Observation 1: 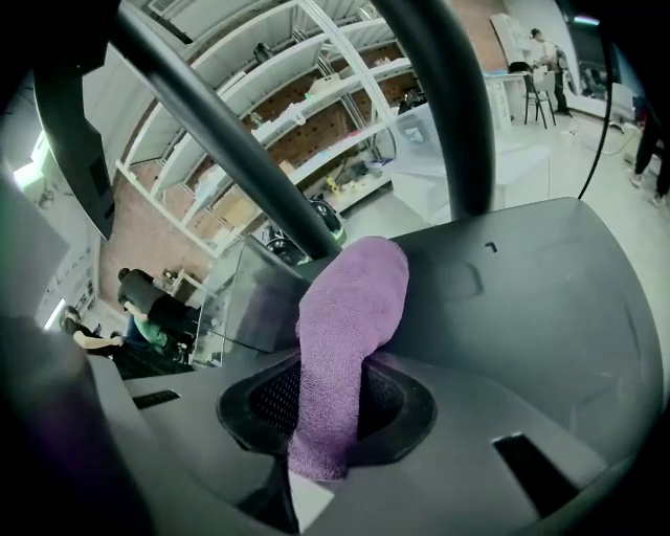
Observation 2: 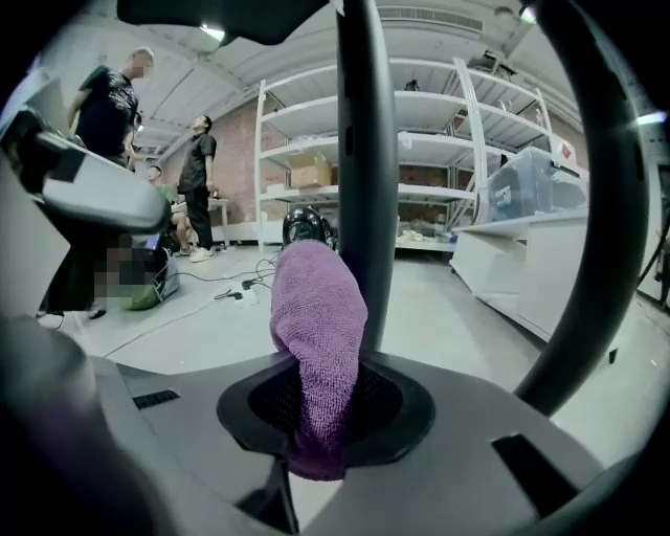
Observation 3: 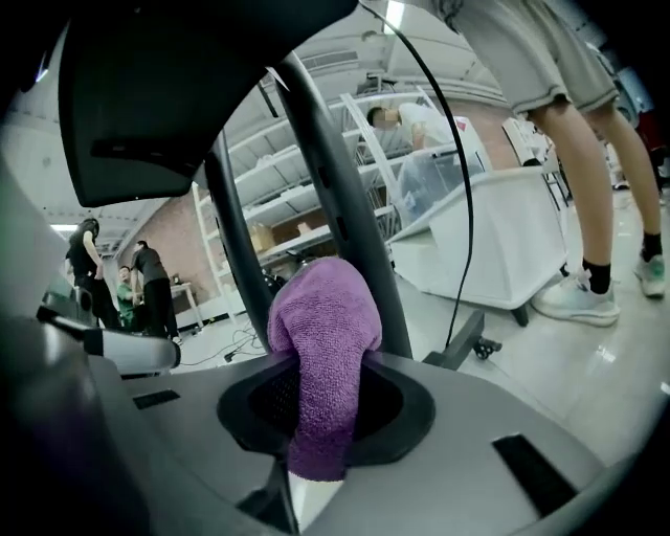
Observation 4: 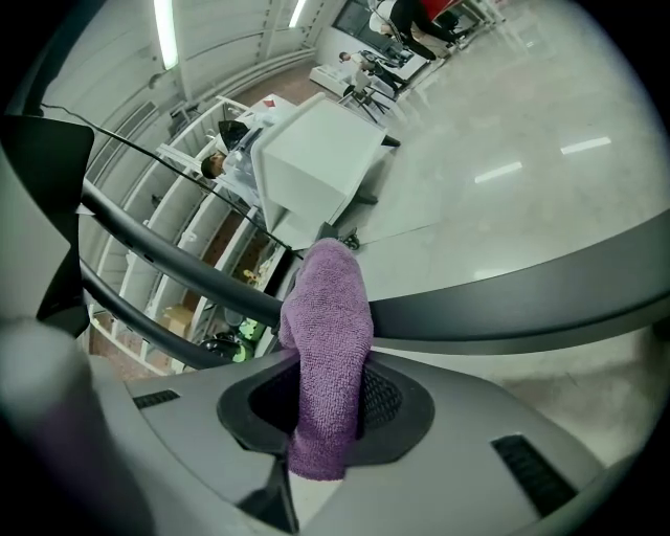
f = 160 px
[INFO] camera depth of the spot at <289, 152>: 16.6 in
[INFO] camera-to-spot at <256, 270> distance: 69.3 in
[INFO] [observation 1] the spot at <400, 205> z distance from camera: 47.1 in
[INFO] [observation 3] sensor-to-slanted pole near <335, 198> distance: 5.4 in
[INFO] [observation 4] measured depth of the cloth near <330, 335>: 3.3 in
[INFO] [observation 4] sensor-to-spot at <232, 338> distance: 44.8 in
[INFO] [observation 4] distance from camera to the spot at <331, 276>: 4.0 in
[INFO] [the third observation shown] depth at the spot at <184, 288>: 79.3 in
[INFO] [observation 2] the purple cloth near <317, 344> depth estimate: 3.0 in
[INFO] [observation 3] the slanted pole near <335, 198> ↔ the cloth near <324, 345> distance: 4.8 in
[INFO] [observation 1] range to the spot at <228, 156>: 4.9 in
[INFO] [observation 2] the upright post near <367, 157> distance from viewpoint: 3.8 in
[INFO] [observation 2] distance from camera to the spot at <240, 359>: 13.2 in
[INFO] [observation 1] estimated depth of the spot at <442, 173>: 21.8 in
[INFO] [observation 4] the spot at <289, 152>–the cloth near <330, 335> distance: 21.4 in
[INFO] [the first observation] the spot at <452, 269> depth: 4.3 in
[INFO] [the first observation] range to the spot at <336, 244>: 9.2 in
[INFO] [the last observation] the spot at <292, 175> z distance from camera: 18.2 in
